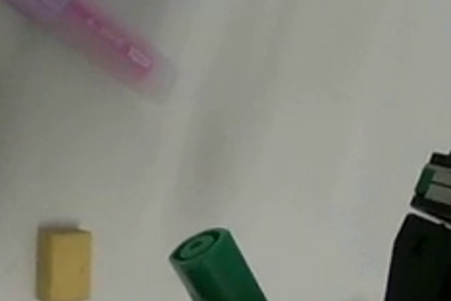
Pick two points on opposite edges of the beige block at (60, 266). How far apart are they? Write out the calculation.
Actual span ≈ 2.3 cm
Endpoints: (37, 266), (89, 266)
Span in pixels = 89 − 37 = 52 px
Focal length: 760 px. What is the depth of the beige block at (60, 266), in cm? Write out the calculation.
Depth = focal length × actual span / span in pixels = 760 × 2.3 / 52 = 33.6 cm
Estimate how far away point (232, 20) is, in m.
0.408
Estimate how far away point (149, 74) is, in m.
0.369
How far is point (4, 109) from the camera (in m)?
0.320
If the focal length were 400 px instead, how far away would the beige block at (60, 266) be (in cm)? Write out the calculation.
Depth = focal length × actual span / span in pixels = 400 × 2.3 / 52 = 17.7 cm
